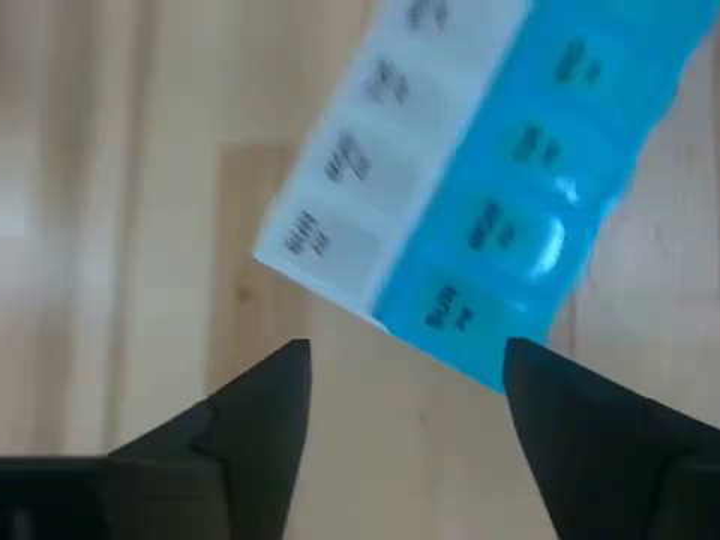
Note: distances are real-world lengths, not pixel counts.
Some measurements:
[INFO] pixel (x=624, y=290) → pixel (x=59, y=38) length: 250 millimetres.
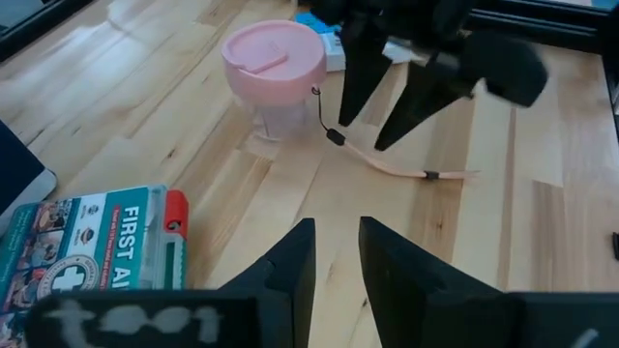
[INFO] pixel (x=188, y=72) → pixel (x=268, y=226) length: 245 millimetres.
